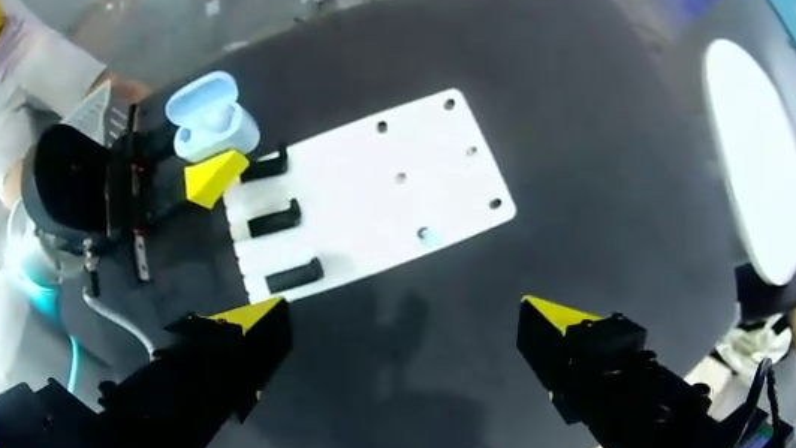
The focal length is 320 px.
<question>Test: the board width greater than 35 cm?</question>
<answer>No</answer>
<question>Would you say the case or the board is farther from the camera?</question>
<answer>board</answer>
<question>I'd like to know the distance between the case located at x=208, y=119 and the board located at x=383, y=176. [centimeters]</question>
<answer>19.5</answer>
